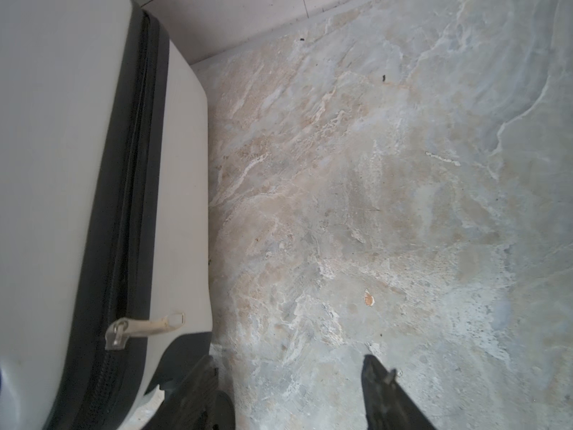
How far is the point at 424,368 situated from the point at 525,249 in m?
0.11

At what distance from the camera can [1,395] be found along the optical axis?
9.6cm

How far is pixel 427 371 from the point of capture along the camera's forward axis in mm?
171

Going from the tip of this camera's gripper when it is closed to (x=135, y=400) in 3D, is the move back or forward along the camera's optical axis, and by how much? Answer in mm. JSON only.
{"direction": "forward", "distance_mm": 44}

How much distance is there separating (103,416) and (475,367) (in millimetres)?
233

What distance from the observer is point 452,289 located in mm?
180

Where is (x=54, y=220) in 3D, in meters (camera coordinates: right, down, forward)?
(-0.122, 0.002, 0.125)

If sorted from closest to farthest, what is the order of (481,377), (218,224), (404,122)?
(481,377) → (404,122) → (218,224)

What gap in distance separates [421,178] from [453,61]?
0.355 ft

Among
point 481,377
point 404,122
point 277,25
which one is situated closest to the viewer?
point 481,377

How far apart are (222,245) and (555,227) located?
0.28 meters

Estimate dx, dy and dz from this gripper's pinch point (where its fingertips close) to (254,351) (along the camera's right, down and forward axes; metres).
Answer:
(-0.029, 0.067, 0.133)

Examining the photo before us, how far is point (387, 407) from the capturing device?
6.4 cm

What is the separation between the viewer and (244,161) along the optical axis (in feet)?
0.96

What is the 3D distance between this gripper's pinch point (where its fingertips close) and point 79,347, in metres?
0.11

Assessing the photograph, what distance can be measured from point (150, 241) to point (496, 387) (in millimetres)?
251

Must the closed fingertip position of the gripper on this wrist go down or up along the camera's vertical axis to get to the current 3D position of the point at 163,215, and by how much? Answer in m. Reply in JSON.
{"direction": "up", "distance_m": 0.056}

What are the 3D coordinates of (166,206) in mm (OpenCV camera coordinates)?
(-95, -6, 188)

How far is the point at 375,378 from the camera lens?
2.92 inches

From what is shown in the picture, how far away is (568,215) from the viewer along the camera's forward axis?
0.17 m

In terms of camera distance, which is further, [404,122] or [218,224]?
[218,224]

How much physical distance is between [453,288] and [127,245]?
0.23m

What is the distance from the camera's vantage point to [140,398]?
0.457ft

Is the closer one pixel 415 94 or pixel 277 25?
pixel 415 94

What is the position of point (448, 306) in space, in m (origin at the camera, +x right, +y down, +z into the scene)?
(0.121, 0.065, 0.177)

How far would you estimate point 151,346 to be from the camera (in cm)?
14.6

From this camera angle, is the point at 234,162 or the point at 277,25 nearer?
the point at 234,162
